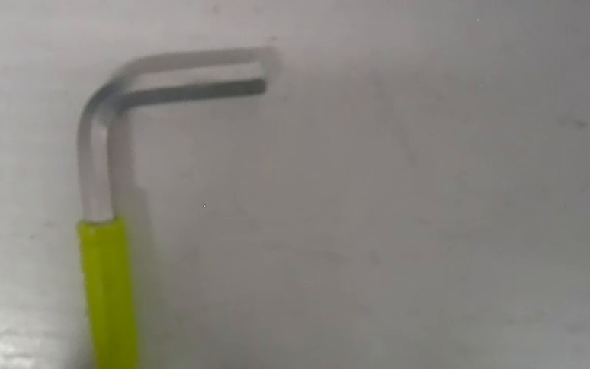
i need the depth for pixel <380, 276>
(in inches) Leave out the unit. 3.6
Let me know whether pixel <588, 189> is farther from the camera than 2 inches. yes
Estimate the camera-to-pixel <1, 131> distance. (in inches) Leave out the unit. 2.9
